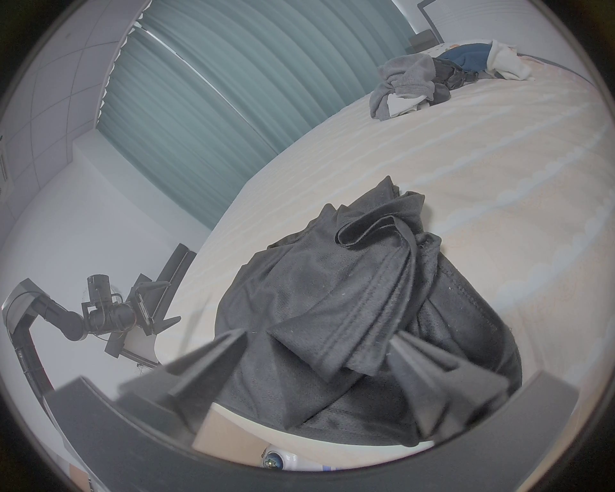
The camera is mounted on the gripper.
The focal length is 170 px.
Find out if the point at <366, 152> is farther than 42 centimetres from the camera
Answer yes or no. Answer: no
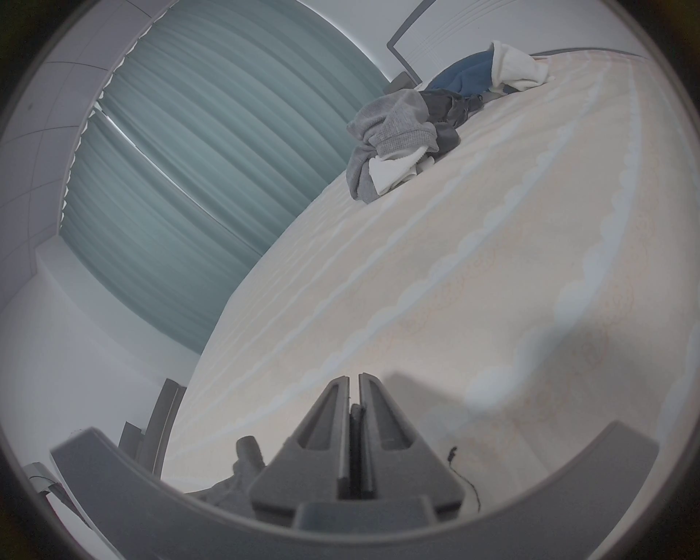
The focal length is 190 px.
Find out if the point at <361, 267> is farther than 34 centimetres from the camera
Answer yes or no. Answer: no
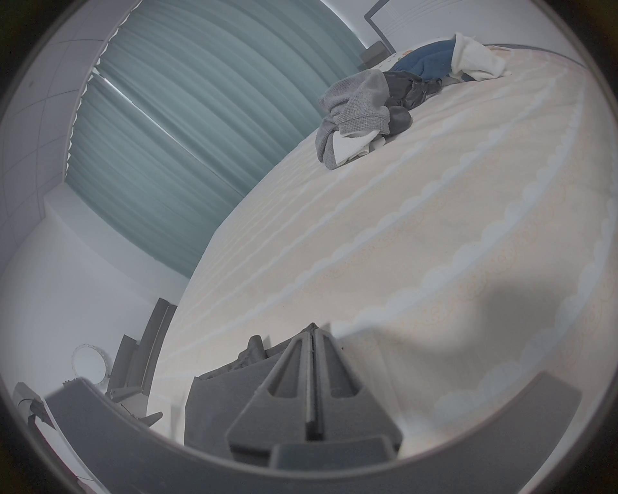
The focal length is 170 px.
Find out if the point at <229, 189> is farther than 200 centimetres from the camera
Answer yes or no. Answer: no
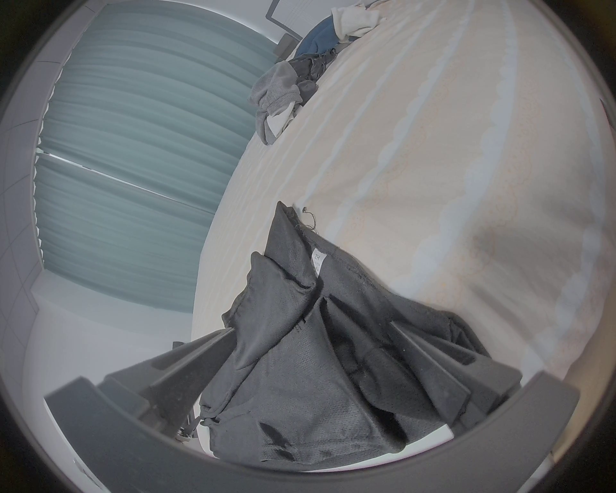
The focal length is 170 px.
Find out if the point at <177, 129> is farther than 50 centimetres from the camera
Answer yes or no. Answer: yes
